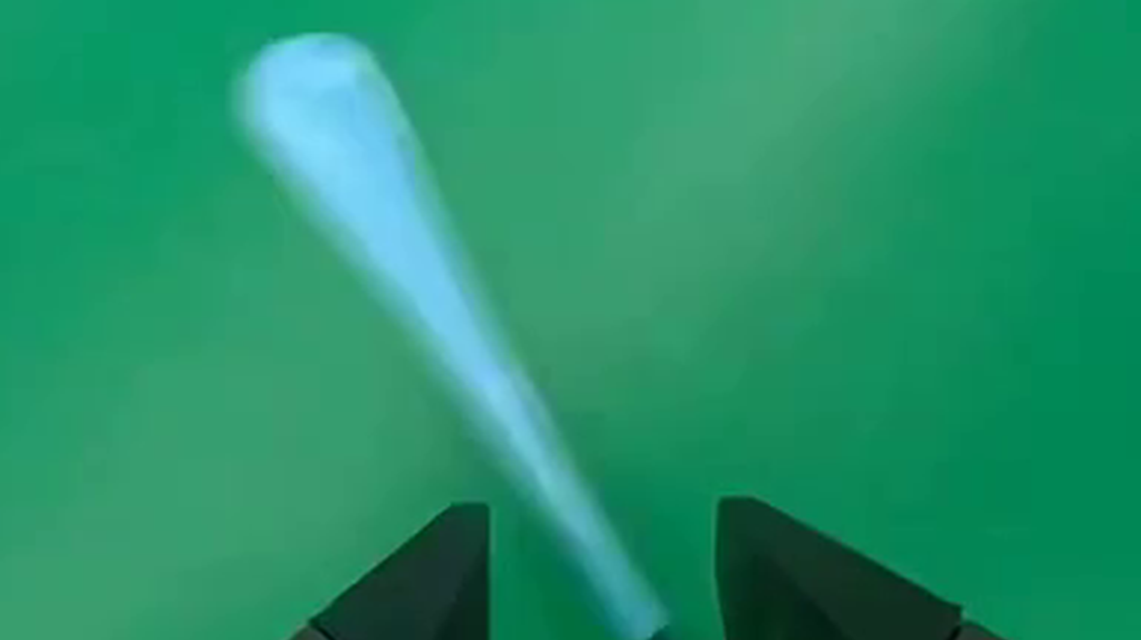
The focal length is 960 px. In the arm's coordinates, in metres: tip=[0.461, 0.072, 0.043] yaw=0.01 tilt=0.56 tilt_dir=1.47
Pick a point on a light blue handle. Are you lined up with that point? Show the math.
Light blue handle: at (321, 111)
Spot straight below the gripper: (567, 562)
Offset right in the picture: about -0.040 m
Offset up in the picture: about 0.073 m
Picture right, in the arm's axes = (cos(yaw), sin(yaw)) = (cos(0.01), sin(0.01)) = (1.000, 0.010)
Picture up, in the arm's axes = (-sin(yaw), cos(yaw)) = (-0.010, 1.000)
Move = offset right * picture right + offset up * picture up = -0.040 * (1.000, 0.010) + 0.073 * (-0.010, 1.000) = (-0.041, 0.073) m
New position = tip + move = (0.461, 0.072) + (-0.041, 0.073) = (0.420, 0.145) m
Distance to move = sqrt((-0.041)^2 + 0.073^2) = 0.084 m
Lined up (within 0.02 m)? 0.084 >= 0.02, so no
